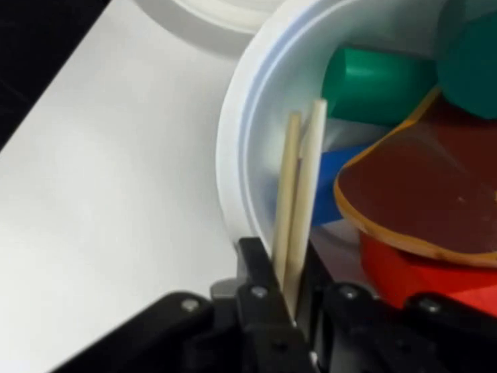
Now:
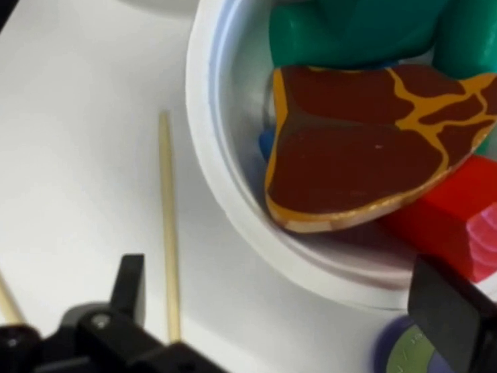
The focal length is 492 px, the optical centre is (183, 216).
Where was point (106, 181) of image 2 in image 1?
[148, 205]
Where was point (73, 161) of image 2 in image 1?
[120, 182]
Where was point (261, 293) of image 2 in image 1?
hidden
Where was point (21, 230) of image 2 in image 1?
[65, 242]
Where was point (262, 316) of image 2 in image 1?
hidden
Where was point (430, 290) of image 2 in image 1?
on the gripper
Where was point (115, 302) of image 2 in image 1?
on the gripper
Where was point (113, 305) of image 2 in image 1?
on the gripper
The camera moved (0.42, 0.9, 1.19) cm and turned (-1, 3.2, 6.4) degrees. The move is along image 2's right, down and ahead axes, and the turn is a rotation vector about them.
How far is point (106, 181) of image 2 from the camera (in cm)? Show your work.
Same point in image 1: (148, 205)
Lens distortion: small
Corrected for the turn = (148, 205) rotated by (1, -3.2, -6.4) degrees = (119, 202)
Parallax in y = 202 - 181 = 21 px
Pixels from centre = 202 - 216 = -14 px
Depth = (focal length * move down - pixels from centre * move ahead) / parallax = (492 * 0.9 - (-14) * 1.19) / 21 = (442.8 - (-16.66)) / 21 = 459.46 / 21 = 21.9 cm
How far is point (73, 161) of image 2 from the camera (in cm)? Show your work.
Same point in image 1: (120, 182)
Lens distortion: small
Corrected for the turn = (120, 182) rotated by (1, -3.2, -6.4) degrees = (88, 182)
Parallax in y = 182 - 161 = 21 px
Pixels from centre = 182 - 216 = -34 px
Depth = (focal length * move down - pixels from centre * move ahead) / parallax = (492 * 0.9 - (-34) * 1.19) / 21 = (442.8 - (-40.46)) / 21 = 483.26 / 21 = 23.0 cm
